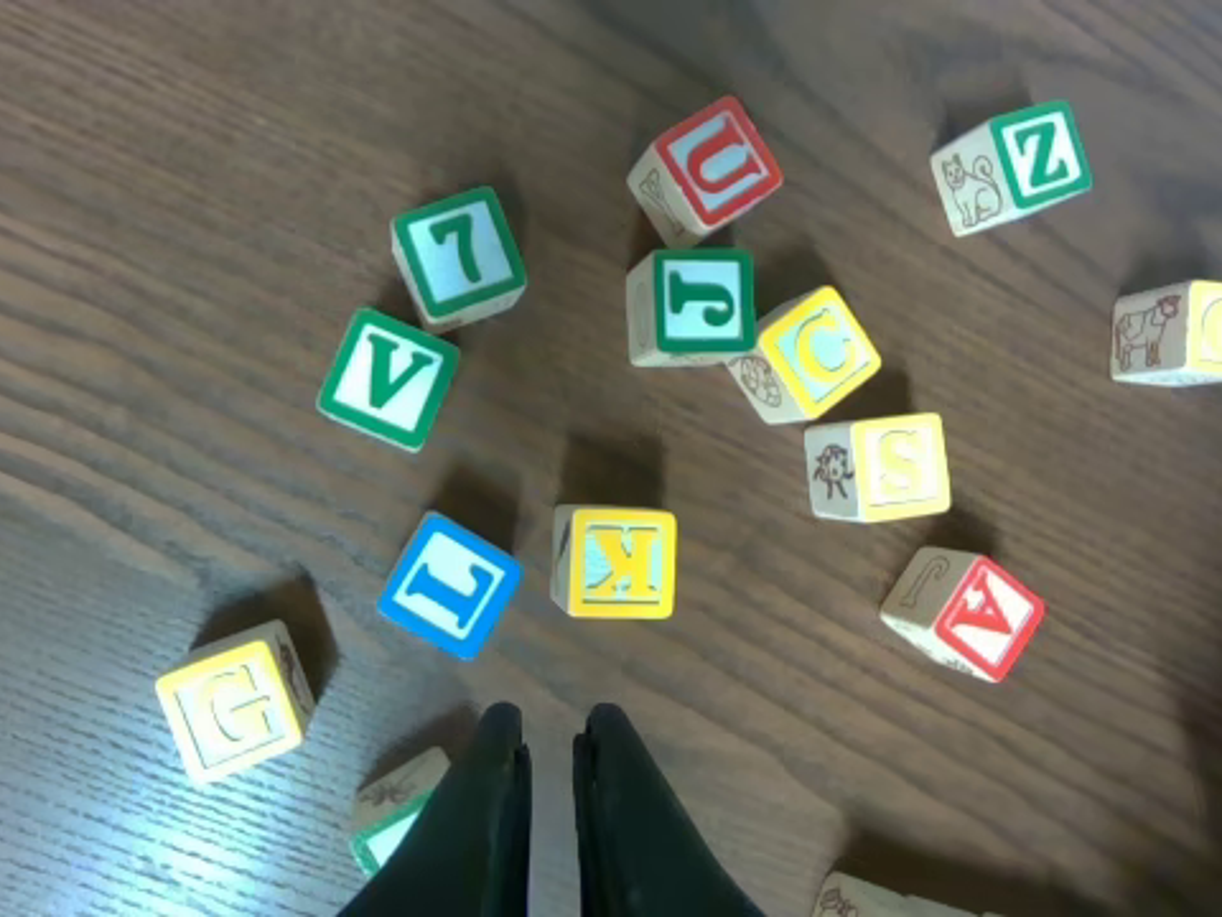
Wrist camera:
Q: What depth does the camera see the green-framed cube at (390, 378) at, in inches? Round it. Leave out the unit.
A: 9
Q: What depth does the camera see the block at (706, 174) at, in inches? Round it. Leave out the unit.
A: 9
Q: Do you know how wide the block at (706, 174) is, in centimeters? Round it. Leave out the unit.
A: 4
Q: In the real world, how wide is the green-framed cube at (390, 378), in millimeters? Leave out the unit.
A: 29
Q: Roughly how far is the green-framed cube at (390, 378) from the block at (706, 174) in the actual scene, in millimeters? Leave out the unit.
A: 107
